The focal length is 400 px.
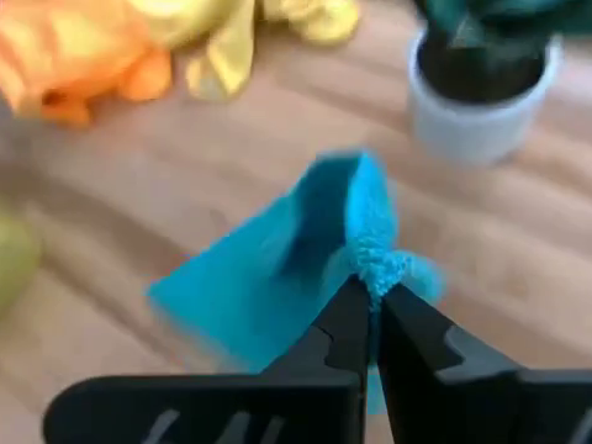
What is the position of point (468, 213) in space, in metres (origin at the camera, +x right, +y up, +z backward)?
(0.136, 0.006, -0.302)

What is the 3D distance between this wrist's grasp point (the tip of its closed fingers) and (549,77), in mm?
223

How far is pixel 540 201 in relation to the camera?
288mm

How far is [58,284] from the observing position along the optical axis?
40.2cm

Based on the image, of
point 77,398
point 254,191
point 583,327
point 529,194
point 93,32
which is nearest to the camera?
point 77,398

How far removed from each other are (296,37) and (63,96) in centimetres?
24.9

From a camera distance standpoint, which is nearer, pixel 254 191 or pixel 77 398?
pixel 77 398

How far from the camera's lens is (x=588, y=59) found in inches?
12.10

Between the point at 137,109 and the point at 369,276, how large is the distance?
412mm

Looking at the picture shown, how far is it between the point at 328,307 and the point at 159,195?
347 millimetres

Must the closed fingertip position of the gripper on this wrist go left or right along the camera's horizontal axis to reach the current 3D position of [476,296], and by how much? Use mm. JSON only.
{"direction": "right", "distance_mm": 113}

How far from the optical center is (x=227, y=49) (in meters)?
0.396

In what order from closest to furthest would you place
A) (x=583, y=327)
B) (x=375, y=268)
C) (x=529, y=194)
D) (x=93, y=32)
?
(x=375, y=268) → (x=583, y=327) → (x=529, y=194) → (x=93, y=32)

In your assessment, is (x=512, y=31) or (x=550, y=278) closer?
(x=512, y=31)

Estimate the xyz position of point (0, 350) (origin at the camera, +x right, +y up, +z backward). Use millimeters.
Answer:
(-275, -121, -400)

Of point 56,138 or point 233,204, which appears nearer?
point 233,204

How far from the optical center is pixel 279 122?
1.247 ft

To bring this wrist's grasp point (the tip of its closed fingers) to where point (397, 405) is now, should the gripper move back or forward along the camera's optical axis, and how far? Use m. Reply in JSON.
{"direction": "back", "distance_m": 0.031}

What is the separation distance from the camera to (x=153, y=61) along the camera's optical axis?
0.438m

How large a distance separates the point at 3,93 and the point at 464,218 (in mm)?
506

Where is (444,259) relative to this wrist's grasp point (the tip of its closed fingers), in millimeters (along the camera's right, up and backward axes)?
(93, -10, -191)

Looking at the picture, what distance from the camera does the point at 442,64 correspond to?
270 millimetres

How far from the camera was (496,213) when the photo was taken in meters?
0.296

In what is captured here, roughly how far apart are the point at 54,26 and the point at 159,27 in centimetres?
13.6

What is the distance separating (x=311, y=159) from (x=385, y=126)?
72mm

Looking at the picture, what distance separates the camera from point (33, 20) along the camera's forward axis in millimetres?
495

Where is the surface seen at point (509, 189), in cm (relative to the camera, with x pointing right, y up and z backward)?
(16.8, 2.6, -29.8)
